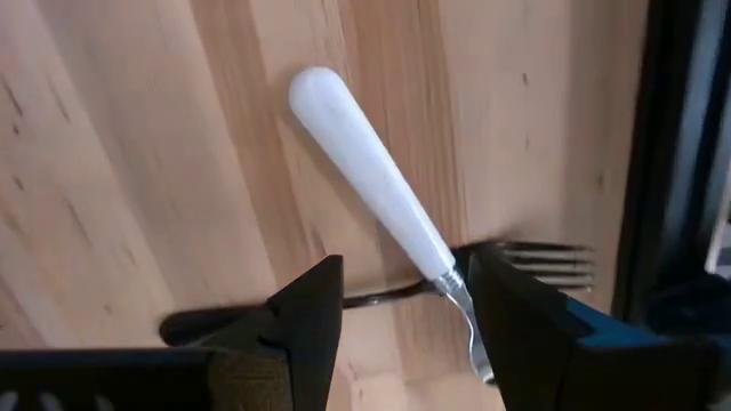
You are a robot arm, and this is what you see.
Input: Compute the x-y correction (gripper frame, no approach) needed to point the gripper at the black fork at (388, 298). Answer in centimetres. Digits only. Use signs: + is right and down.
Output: [-0.4, 3.5]
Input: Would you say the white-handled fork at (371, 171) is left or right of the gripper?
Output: left
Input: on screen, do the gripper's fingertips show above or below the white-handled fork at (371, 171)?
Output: below
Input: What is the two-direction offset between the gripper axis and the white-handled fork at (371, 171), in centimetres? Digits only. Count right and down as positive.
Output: [-1.1, -2.1]
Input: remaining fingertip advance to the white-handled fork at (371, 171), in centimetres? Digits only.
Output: 3.0
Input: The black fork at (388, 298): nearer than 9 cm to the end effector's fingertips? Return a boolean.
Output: true
